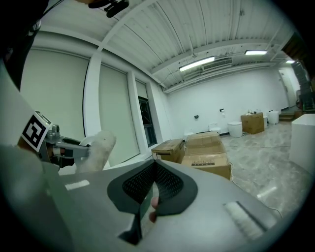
**Question:** What's the camera depth reading for the point at (114, 76) (cm)? Roughly is fine. Format: JSON
**Answer:** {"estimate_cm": 135}

**Question:** Kindly provide the distance between the point at (87, 123) and the duster seen at (96, 150). In cm, please. Roughly is fine. Format: JSON
**Answer:** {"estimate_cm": 93}

**Question:** Between the point at (155, 88) and the point at (189, 147), how far is it (cm)? Roughly is fine. Format: JSON
**Answer:** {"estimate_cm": 224}

**Question:** Which is the closer of the two, the duster seen at (96, 150) or the point at (125, 64)? Format: JSON
**Answer:** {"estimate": "duster seen at (96, 150)"}

**Question:** Next: the point at (155, 88) or the point at (189, 147), which is closer to the camera? Format: JSON
**Answer:** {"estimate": "point at (189, 147)"}

**Question:** When you look at this picture and think about how far things are from the camera, which would you say is nearer, the point at (204, 150) or the point at (87, 123)? Format: JSON
**Answer:** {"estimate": "point at (87, 123)"}

